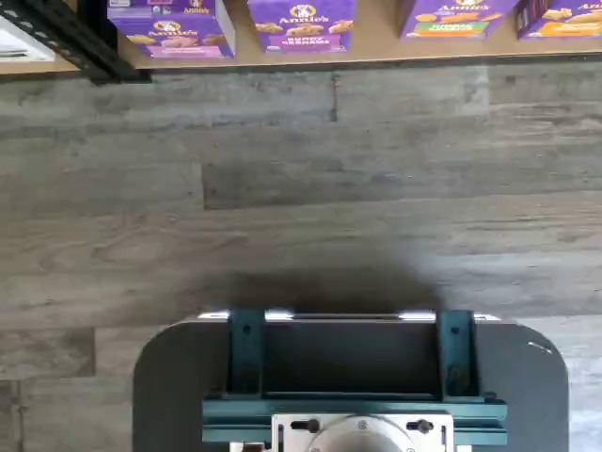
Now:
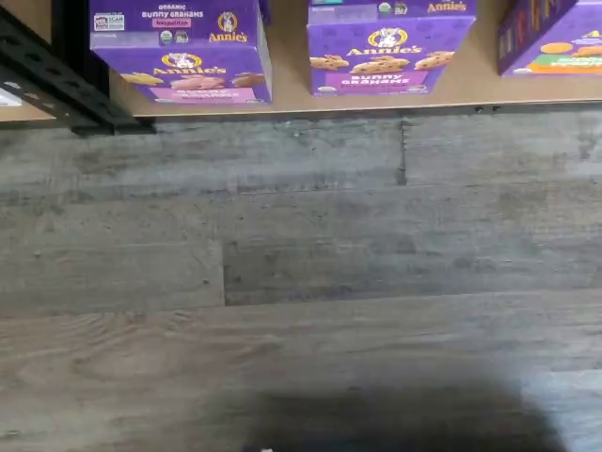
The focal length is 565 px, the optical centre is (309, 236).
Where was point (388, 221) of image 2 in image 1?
[324, 148]
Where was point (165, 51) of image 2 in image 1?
[155, 19]
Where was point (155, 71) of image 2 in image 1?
[150, 33]
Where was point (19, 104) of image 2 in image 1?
[53, 59]
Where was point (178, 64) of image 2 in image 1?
[164, 28]
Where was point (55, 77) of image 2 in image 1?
[82, 39]
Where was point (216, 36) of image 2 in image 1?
[189, 9]
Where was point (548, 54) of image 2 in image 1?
[423, 22]
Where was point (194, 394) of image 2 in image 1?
[182, 273]
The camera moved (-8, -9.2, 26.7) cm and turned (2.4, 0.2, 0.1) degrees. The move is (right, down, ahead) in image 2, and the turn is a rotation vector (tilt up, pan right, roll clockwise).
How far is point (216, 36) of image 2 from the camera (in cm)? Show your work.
In image 1: (189, 9)
Lens distortion: small
Corrected for the turn = (189, 9) rotated by (-2.4, -0.2, -0.1) degrees = (188, 36)
Disparity in x = 188 - 216 = -28 px
Pixels from centre = 188 - 309 = -121 px
Depth = (focal length * move right - pixels from centre * move ahead) / disparity = (565 * (-8) - (-121) * 26.7) / (-28) = (-4520 - (-3230.7)) / (-28) = -1289.3 / (-28) = 46.0 cm
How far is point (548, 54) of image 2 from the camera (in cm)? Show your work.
In image 1: (423, 22)
Lens distortion: small
Corrected for the turn = (423, 22) rotated by (-2.4, -0.2, -0.1) degrees = (419, 49)
Disparity in x = 419 - 548 = -129 px
Pixels from centre = 419 - 309 = 110 px
Depth = (focal length * move right - pixels from centre * move ahead) / disparity = (565 * (-8) - 110 * 26.7) / (-129) = (-4520 - 2937) / (-129) = -7457 / (-129) = 57.8 cm
